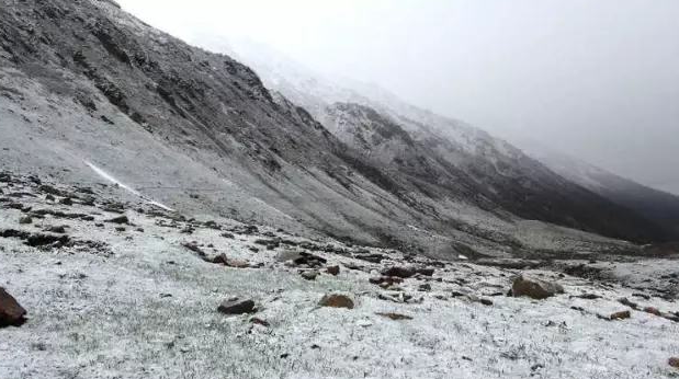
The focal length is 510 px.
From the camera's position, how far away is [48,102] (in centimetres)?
6089

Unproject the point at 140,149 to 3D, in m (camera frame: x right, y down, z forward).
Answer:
(-24.42, -4.92, 62.69)

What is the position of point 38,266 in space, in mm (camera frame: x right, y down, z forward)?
(-10145, 2611, 17206)

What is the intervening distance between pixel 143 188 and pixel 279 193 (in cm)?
2673

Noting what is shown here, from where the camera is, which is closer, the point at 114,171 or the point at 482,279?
the point at 482,279

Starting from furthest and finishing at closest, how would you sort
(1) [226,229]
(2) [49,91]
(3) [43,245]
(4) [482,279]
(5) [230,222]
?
(2) [49,91] → (5) [230,222] → (1) [226,229] → (4) [482,279] → (3) [43,245]

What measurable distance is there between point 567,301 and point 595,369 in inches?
410

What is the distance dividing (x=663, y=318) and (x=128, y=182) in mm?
46654

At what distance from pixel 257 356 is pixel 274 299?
17.0ft

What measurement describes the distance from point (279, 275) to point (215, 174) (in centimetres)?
4685

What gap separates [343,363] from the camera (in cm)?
1210

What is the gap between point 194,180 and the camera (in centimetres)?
6065

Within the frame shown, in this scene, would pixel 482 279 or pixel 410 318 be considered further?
pixel 482 279

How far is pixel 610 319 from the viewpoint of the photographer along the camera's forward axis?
760 inches

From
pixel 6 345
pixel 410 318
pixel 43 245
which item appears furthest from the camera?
pixel 43 245

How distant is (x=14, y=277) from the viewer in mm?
15567

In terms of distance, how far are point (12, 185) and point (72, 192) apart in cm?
544

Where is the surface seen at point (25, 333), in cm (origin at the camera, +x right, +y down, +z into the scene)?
(-724, 333, 1176)

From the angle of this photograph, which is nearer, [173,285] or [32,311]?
[32,311]

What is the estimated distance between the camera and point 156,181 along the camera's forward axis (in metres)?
55.5

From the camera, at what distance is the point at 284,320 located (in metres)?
15.0

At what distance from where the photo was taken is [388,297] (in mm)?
19481

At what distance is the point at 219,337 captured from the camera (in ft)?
43.2
